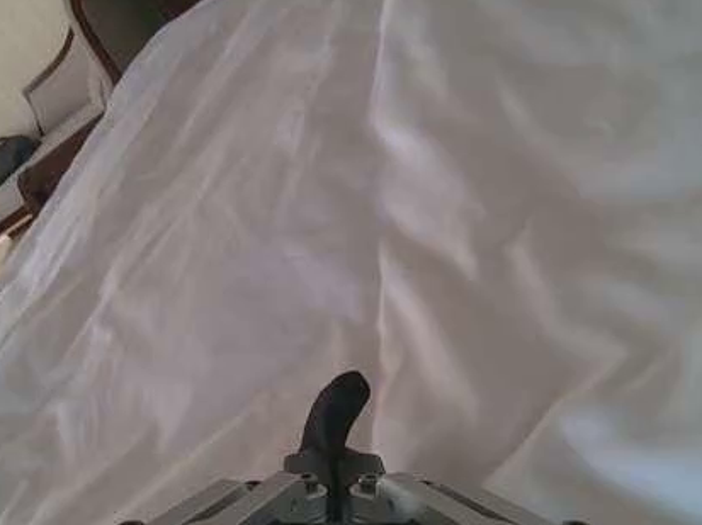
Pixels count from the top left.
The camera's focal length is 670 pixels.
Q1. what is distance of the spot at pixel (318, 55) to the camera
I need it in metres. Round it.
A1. Around 0.66 m.

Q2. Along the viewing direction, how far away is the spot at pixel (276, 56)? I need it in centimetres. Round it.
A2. 75 cm, roughly.

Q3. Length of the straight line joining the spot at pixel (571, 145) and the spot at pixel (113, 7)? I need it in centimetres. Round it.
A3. ~290 cm

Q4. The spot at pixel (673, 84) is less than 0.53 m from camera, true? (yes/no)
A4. Yes

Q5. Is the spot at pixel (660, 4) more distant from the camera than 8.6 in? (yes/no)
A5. Yes

